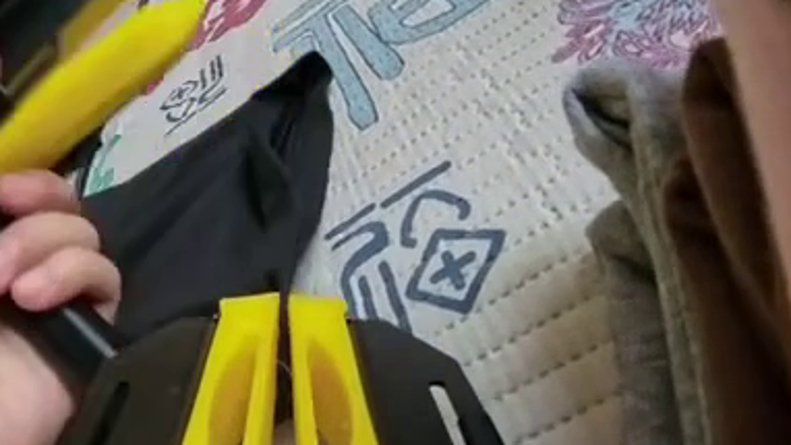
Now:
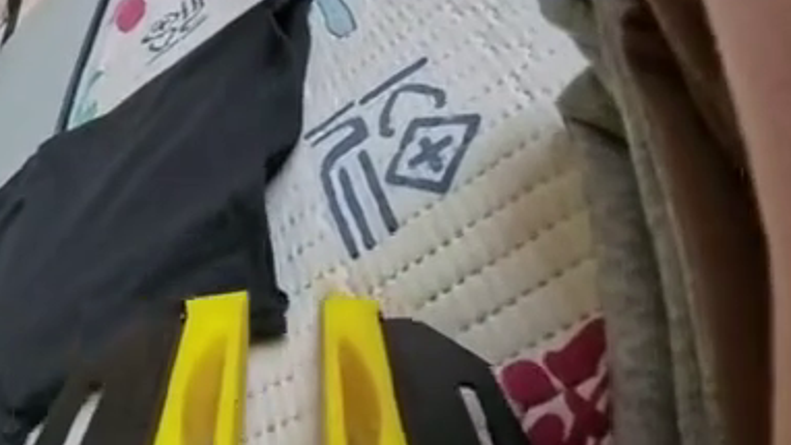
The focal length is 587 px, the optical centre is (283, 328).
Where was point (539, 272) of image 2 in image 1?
[562, 406]
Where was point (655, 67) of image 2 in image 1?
[697, 238]
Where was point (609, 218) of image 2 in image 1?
[636, 365]
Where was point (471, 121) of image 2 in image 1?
[495, 237]
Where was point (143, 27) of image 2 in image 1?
[162, 93]
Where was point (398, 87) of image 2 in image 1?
[420, 193]
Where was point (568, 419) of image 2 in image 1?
out of view
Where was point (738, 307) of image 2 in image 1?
out of view
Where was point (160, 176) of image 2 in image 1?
[178, 265]
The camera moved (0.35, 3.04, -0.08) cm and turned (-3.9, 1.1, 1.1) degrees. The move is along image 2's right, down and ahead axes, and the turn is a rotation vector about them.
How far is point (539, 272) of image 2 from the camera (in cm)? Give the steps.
Same point in image 1: (562, 406)
Lens distortion: too large to triangulate
Depth by eye: about 17.8 cm
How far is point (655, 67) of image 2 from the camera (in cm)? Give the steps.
Same point in image 1: (697, 238)
Lens distortion: too large to triangulate
Depth by eye: about 11.4 cm
